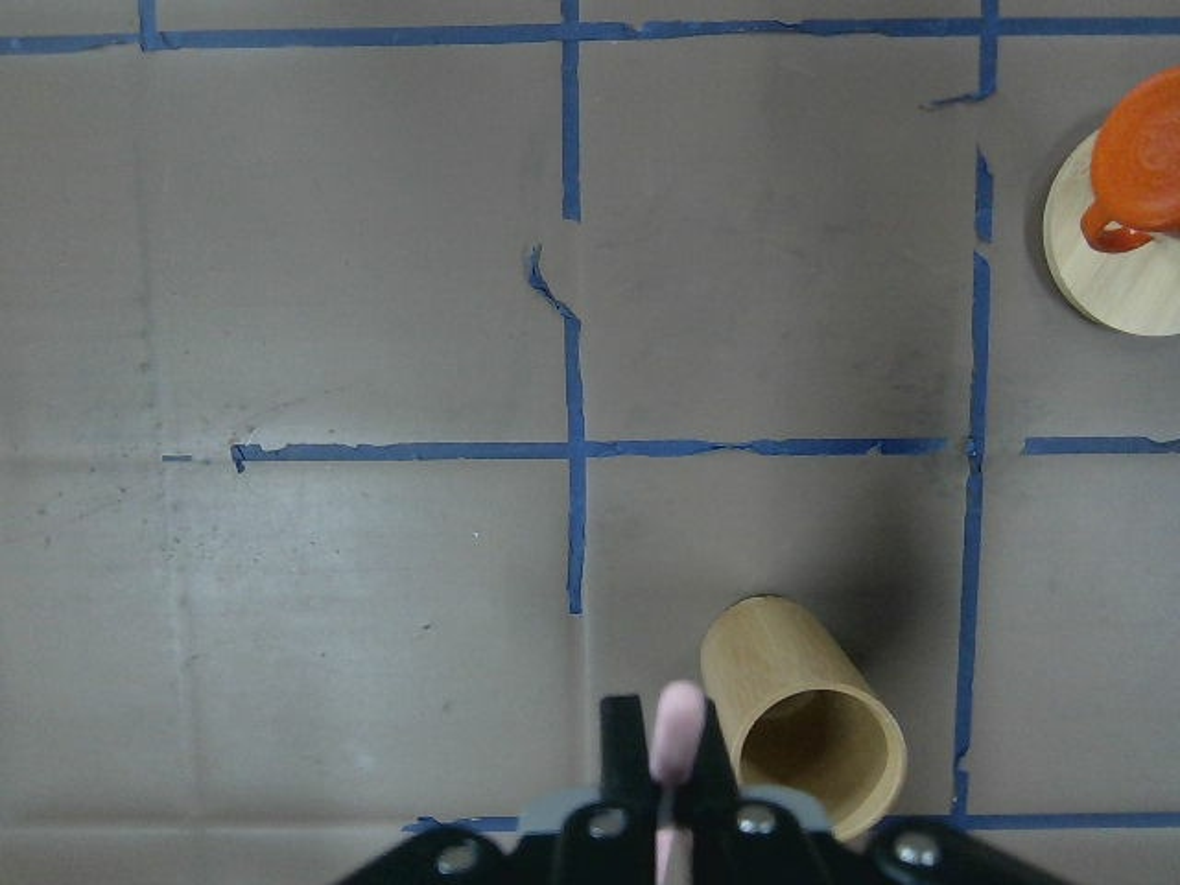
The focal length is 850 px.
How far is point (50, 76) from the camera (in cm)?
48.8
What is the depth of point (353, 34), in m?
0.483
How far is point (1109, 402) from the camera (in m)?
0.500
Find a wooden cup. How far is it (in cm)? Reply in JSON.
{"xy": [804, 727], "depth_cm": 49.5}
